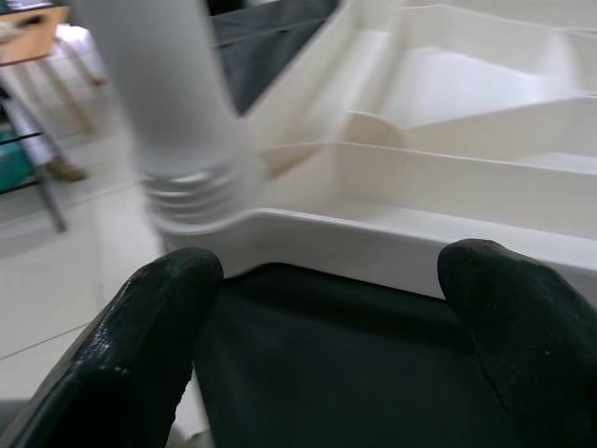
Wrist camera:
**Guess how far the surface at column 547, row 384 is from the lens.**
0.060 metres

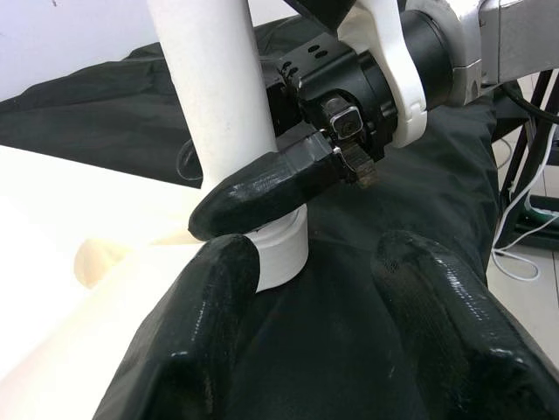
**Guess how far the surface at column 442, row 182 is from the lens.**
0.284 metres

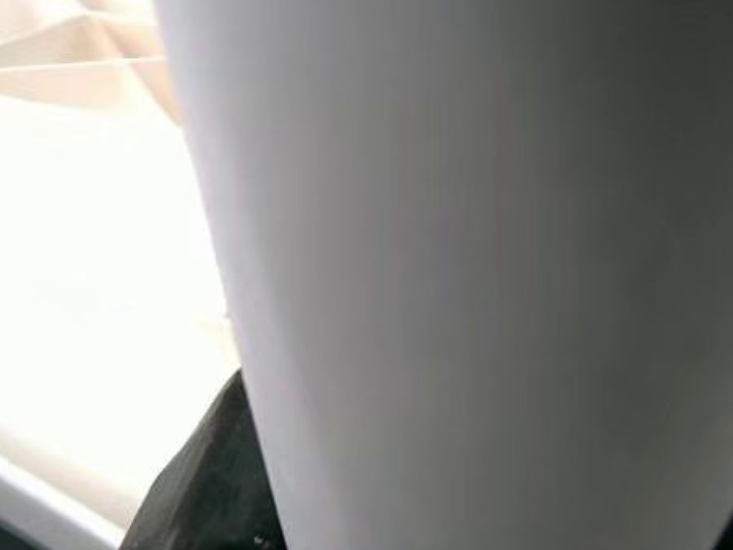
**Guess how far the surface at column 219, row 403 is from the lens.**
0.069 metres

